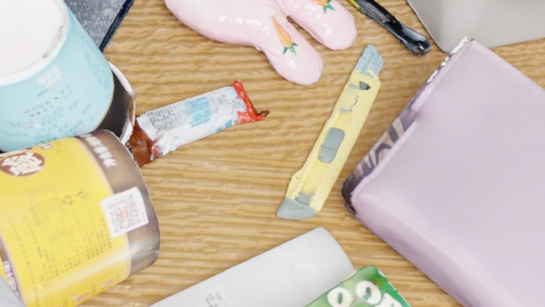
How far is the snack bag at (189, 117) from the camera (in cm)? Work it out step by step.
Opposite edges: (128, 146), (250, 99)
Actual size parallel to the image plane ≈ 9.5 cm
Apparent size = √((250 - 128)² + (146 - 99)²) = 131 px
Focal length ≈ 930 px
Distance = focal length × actual size / apparent size = 930 × 9.5 / 131 = 67.4 cm
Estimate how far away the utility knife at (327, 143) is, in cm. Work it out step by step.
Opposite edges: (381, 57), (291, 220)
Actual size parallel to the image plane ≈ 13.9 cm
Apparent size = √((381 - 291)² + (220 - 57)²) = 186 px
Distance = focal length × actual size / apparent size = 930 × 13.9 / 186 = 69.5 cm
